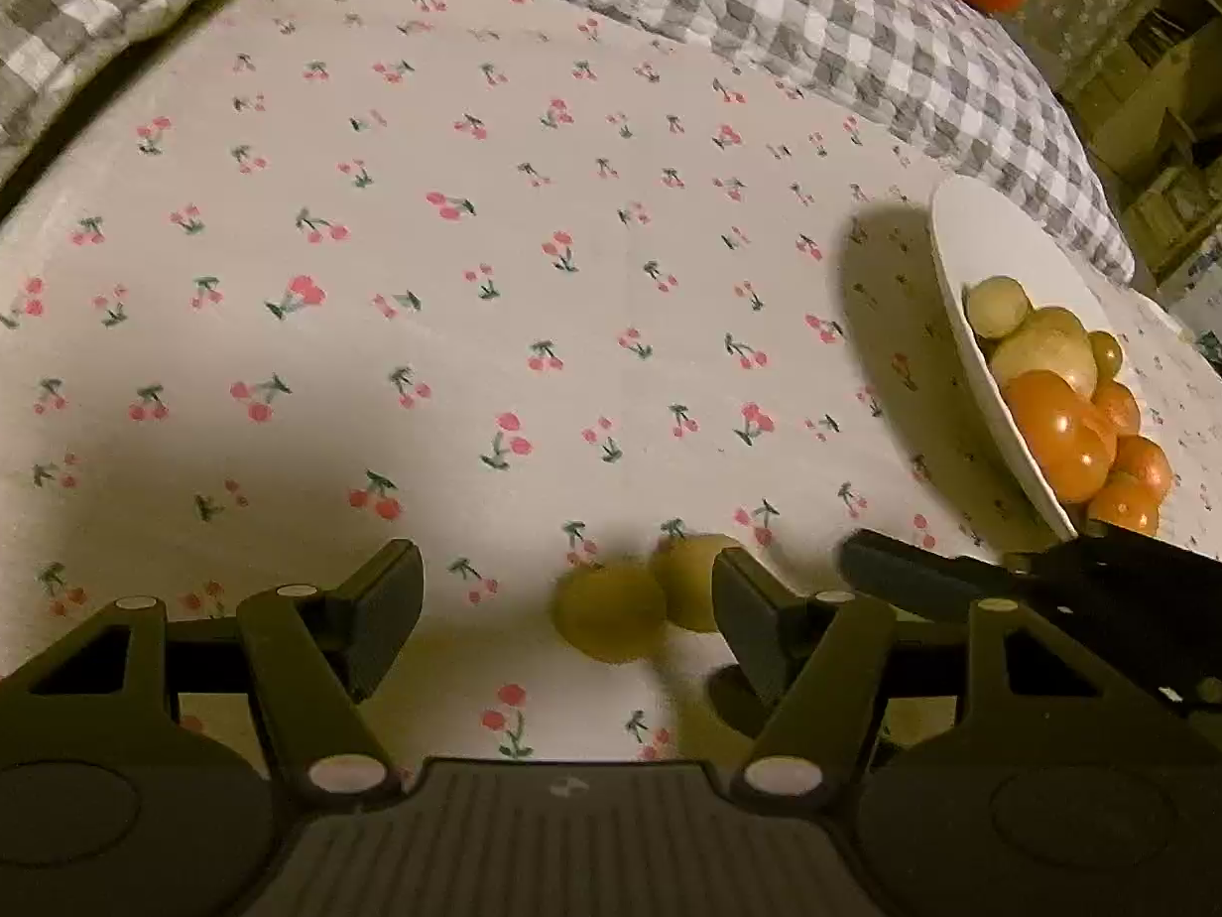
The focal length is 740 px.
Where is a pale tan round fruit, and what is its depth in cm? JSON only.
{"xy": [608, 612], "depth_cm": 16.9}
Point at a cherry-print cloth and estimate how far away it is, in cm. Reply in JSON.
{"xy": [526, 286], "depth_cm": 23.6}
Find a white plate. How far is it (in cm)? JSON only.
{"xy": [983, 236], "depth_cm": 30.0}
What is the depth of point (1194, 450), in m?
0.37
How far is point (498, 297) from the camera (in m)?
0.23
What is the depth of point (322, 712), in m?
0.07
